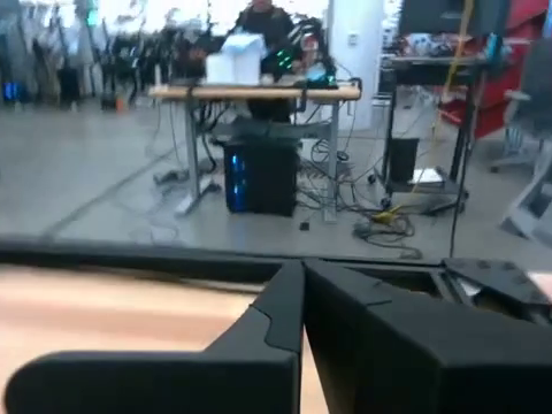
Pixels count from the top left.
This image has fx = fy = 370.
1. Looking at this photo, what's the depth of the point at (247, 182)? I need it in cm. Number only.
251.0
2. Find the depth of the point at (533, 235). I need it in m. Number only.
1.241
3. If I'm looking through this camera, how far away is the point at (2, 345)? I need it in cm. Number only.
25.8
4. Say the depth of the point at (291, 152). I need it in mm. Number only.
2383
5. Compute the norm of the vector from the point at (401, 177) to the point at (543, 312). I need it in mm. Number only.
2640
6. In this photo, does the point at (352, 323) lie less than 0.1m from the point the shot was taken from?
Yep.
